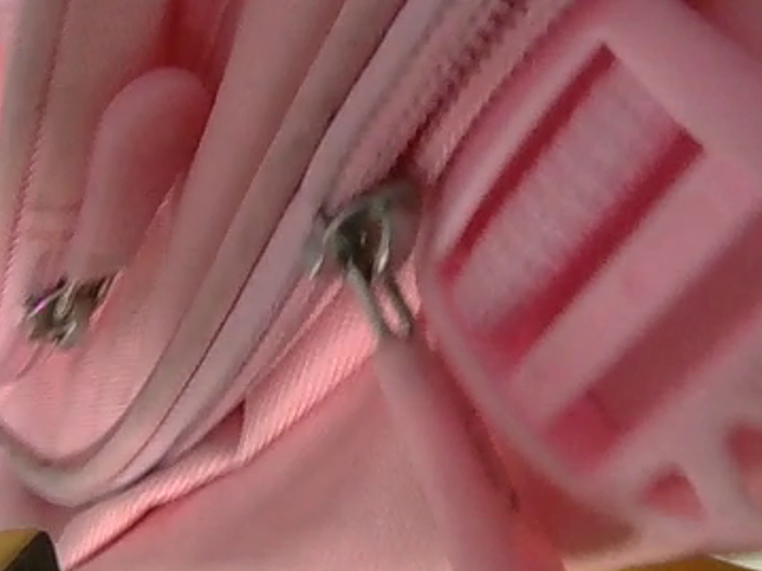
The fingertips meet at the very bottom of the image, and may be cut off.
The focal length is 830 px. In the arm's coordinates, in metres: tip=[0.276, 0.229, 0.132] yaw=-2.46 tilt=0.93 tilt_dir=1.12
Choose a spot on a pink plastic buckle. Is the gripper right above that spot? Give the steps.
Pink plastic buckle: pixel (684, 289)
Spot straight below the gripper: (325, 552)
Error right in the image ≈ 0.016 m
Error up in the image ≈ 0.044 m
Image right, in the arm's axes = (cos(yaw), sin(yaw)) = (cos(-2.46), sin(-2.46)) = (-0.777, -0.630)
Image up, in the arm's axes = (-sin(yaw), cos(yaw)) = (0.630, -0.777)
Move = error right * image right + error up * image up = 0.016 * (-0.777, -0.630) + 0.044 * (0.630, -0.777) = (0.015, -0.044) m
Goal = tip + move = (0.276, 0.229) + (0.015, -0.044) = (0.291, 0.185) m
Distance to move = sqrt(0.015^2 + (-0.044)^2) = 0.046 m
Lined up (within 0.02 m)? 0.046 >= 0.02, so no
